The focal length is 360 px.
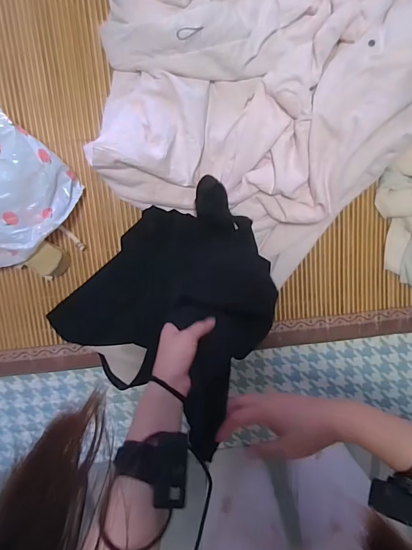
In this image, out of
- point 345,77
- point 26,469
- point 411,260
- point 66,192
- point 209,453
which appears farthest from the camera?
point 411,260

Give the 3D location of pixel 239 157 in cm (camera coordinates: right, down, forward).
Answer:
(5.6, -19.6, 60.0)

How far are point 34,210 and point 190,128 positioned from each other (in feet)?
0.939

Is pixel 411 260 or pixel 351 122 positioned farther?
pixel 411 260

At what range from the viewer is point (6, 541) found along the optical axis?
0.618 ft

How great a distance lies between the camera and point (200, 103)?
57.2cm

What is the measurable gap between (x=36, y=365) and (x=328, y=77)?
0.726 meters

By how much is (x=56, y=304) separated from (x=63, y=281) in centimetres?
5.0

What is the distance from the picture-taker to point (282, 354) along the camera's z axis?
0.718m

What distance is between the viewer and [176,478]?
0.370m

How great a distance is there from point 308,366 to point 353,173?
0.375 m

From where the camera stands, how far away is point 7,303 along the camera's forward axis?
69.6 cm

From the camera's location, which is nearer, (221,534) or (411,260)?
(221,534)

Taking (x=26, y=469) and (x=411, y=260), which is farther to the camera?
(x=411, y=260)

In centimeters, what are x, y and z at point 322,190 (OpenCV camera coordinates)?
(19.3, -13.9, 59.5)

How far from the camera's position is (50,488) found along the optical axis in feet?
0.681

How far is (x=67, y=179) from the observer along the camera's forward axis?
24.01 inches

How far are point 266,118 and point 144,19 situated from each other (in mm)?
233

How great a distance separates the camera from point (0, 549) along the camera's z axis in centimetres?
18.6

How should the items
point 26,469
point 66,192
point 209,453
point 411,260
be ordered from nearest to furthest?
1. point 26,469
2. point 209,453
3. point 66,192
4. point 411,260

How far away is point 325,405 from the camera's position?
0.401 metres

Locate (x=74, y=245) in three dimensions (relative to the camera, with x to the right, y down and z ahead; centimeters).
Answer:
(-24.2, -5.4, 66.3)

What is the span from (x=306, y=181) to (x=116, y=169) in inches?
12.19
